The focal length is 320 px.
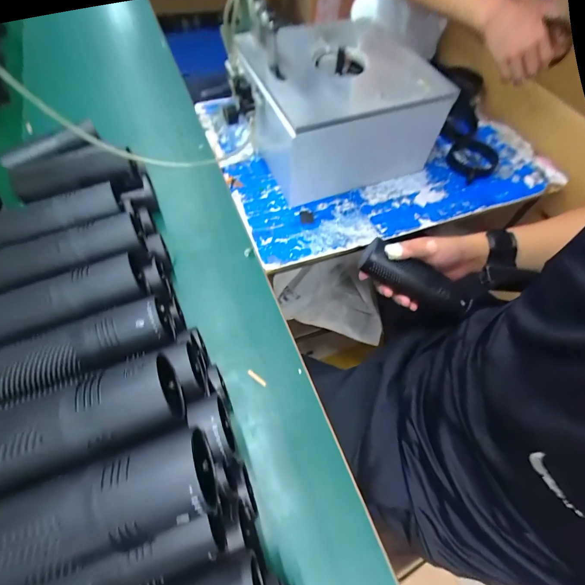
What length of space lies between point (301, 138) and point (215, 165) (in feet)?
0.48

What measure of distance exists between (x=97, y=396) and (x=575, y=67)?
1.06 metres

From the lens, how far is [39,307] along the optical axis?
11.89 inches

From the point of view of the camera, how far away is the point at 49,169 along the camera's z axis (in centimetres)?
51.0

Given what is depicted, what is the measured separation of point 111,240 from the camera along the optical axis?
13.84 inches

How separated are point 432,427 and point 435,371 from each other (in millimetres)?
78

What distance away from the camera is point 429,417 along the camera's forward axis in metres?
0.38

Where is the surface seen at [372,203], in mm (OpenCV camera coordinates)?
(157, -174, 614)

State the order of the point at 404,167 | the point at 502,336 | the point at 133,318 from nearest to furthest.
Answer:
the point at 133,318 < the point at 502,336 < the point at 404,167

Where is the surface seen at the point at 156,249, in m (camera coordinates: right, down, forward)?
(-0.198, -0.063, 0.464)

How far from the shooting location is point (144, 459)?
19.7cm

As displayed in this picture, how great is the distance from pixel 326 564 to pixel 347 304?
0.64 meters

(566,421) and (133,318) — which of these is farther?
(133,318)

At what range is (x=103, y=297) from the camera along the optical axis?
31.0 centimetres

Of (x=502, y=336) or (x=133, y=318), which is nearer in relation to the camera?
(x=133, y=318)

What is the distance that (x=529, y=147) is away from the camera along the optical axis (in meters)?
0.71

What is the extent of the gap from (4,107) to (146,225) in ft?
2.19

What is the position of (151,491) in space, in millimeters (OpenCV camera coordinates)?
(-84, 118, 189)

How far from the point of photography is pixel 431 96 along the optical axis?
536 mm

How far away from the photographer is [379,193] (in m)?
0.63

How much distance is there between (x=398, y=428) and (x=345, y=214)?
1.246 ft

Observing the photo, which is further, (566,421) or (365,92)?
(365,92)

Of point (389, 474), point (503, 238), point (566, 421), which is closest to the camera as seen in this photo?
point (566, 421)
